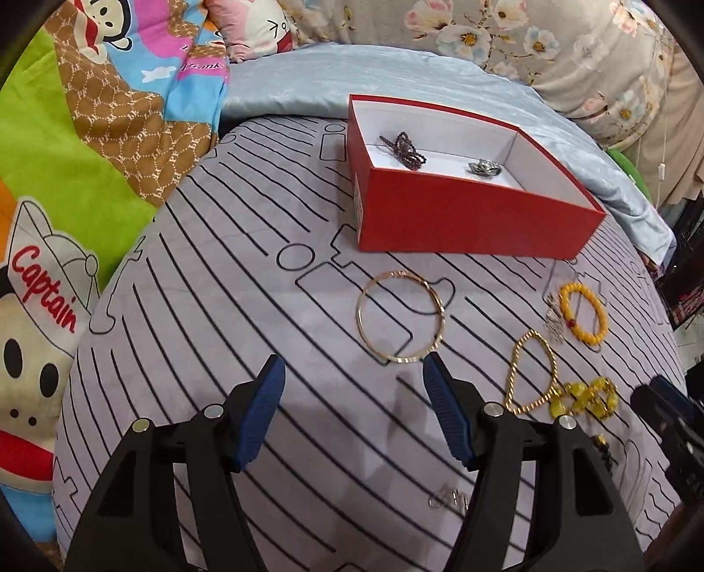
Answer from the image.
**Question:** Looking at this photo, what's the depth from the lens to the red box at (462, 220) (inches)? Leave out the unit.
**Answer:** 6.5

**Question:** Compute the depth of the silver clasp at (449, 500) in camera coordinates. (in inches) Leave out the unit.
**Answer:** 3.9

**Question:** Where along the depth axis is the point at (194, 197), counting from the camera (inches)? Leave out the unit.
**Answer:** 8.2

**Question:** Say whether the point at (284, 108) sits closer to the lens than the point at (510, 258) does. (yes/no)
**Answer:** no

